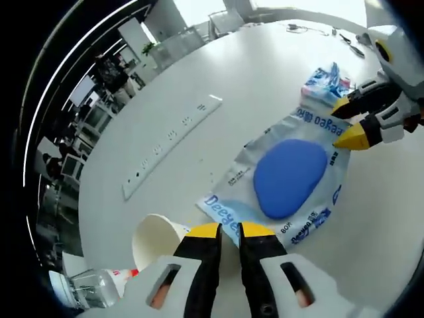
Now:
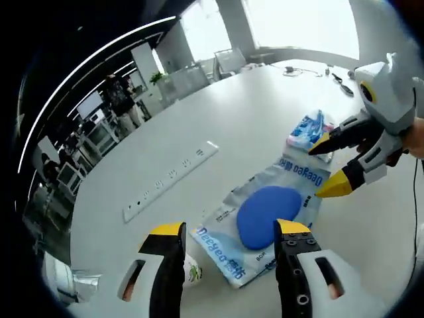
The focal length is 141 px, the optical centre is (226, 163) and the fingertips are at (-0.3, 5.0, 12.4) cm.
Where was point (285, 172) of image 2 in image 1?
[306, 124]
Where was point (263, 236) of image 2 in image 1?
[287, 202]
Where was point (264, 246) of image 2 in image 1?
[290, 213]
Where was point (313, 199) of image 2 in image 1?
[340, 156]
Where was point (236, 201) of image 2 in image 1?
[251, 158]
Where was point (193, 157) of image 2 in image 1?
[194, 113]
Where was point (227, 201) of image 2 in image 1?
[240, 159]
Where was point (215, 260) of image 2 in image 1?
[231, 235]
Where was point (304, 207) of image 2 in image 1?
[331, 166]
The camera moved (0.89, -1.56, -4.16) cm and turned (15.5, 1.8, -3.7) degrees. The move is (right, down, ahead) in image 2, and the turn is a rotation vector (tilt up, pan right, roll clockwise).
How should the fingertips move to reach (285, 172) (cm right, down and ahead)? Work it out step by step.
Match in image 1: (306, 124)
Lens distortion: too large to triangulate
Depth ≈ 22.9 cm
Right of the camera ≈ 10.4 cm
Down from the camera ≈ 1.6 cm
From the fingertips = (right, down, depth) − fingertips = (10.4, 1.6, 22.9) − (-0.3, 5.0, 12.4) = (10.7, -3.4, 10.5) cm
Between the fingers? no
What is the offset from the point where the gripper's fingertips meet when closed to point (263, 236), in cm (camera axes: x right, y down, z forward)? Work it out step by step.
Match in image 1: (287, 202)
Lens distortion: significant, but it mostly cancels in the depth
With the camera's turn undone = (287, 202) rotated by (-15.5, -1.8, 3.7) degrees = (285, 251)
Parallax in x = 285 − 263 = 22 px
Pixels from centre = 285 − 226 = 59 px
Depth = (focal length × move right − pixels from centre × move ahead) ÷ parallax = (141 × 0.89 − 59 × (-4.16)) ÷ 22 = (125.49 − (-245.44)) ÷ 22 = 370.93 ÷ 22 = 16.9 cm
Right of the camera ≈ 5.1 cm
Down from the camera ≈ 10.1 cm
From the fingertips = (right, down, depth) − fingertips = (5.1, 10.1, 16.9) − (-0.3, 5.0, 12.4) = (5.4, 5.1, 4.5) cm
Between the fingers? no
